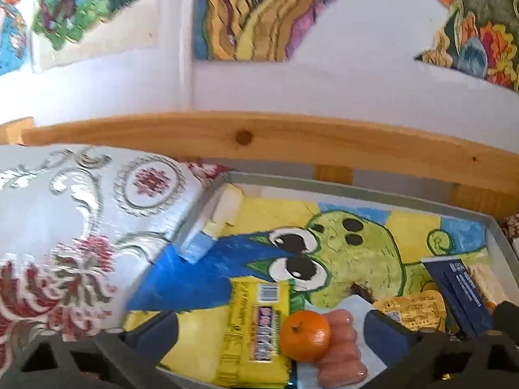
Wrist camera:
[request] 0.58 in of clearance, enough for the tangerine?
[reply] No.
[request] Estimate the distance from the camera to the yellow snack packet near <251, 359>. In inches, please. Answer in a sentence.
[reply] The z-distance from the camera to the yellow snack packet near <251, 359> is 8 in.
